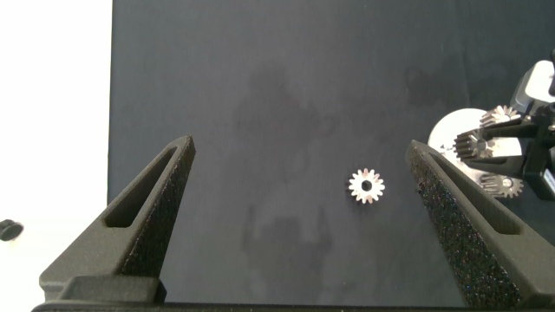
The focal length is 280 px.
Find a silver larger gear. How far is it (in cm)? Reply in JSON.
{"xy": [367, 186], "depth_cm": 42.5}
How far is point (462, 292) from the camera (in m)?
0.087
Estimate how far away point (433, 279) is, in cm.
40.3
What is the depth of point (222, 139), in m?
0.451
